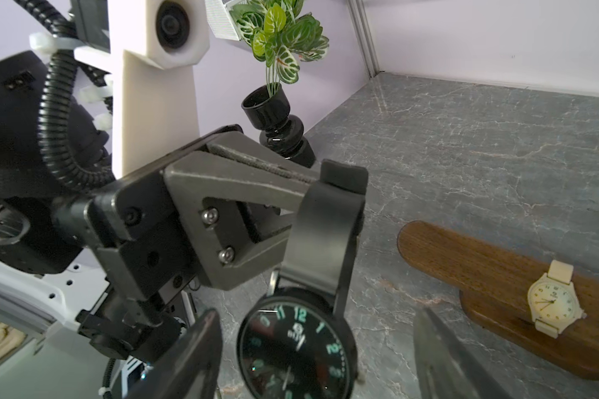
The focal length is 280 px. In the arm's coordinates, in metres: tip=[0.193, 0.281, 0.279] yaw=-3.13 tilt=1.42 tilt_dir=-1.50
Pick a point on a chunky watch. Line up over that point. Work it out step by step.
Chunky watch: pixel (555, 308)
Going straight down, the gripper lands at: (317, 327)
Gap right in the image: about 0.127 m
Gap up in the image: about 0.070 m
Image right, in the arm's axes = (cos(yaw), sin(yaw)) = (cos(-3.13), sin(-3.13)) = (-1.000, -0.012)
Image up, in the arm's axes = (-sin(yaw), cos(yaw)) = (0.012, -1.000)
Move = gap right * image right + gap up * image up = 0.127 * (-1.000, -0.012) + 0.070 * (0.012, -1.000) = (-0.126, -0.072) m
Goal = tip + move = (0.193, 0.281) + (-0.126, -0.072) = (0.067, 0.209) m
Length of the move = sqrt((-0.126)^2 + (-0.072)^2) = 0.145 m
Lined up to begin with (within 0.02 m)? 0.145 >= 0.02, so no
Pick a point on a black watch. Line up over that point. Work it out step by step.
Black watch: pixel (298, 350)
Going straight down, the gripper lands at: (317, 327)
Gap right in the image: about -0.005 m
Gap up in the image: about -0.008 m
Image right, in the arm's axes = (cos(yaw), sin(yaw)) = (cos(-3.13), sin(-3.13)) = (-1.000, -0.012)
Image up, in the arm's axes = (-sin(yaw), cos(yaw)) = (0.012, -1.000)
Move = gap right * image right + gap up * image up = -0.005 * (-1.000, -0.012) + (-0.008) * (0.012, -1.000) = (0.005, 0.008) m
Goal = tip + move = (0.193, 0.281) + (0.005, 0.008) = (0.198, 0.289) m
Length of the move = sqrt(0.005^2 + 0.008^2) = 0.009 m
Lined up to begin with (within 0.02 m)? 0.009 < 0.02, so yes
